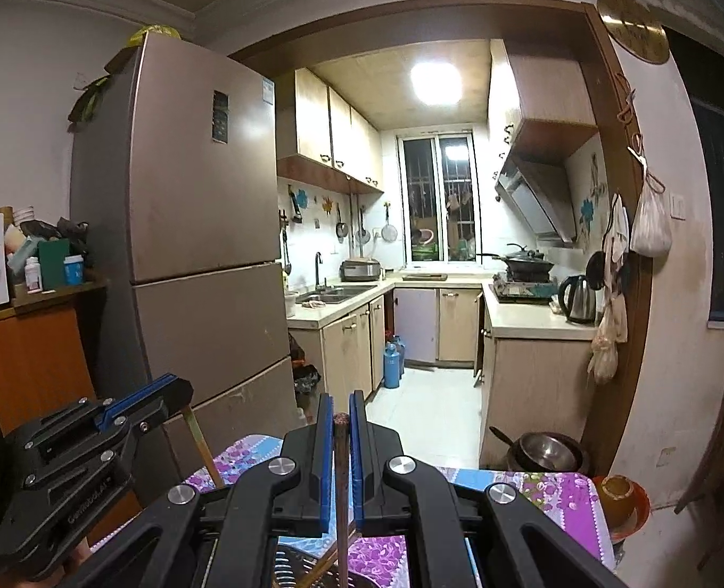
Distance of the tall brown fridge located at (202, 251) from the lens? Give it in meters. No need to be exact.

0.79 meters

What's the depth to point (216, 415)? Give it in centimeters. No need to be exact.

81 centimeters

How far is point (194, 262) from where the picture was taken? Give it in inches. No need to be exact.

30 inches

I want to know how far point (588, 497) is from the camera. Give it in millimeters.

391 millimeters

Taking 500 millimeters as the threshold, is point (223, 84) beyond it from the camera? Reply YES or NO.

YES

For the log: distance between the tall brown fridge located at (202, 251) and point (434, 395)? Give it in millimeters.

2041 millimeters

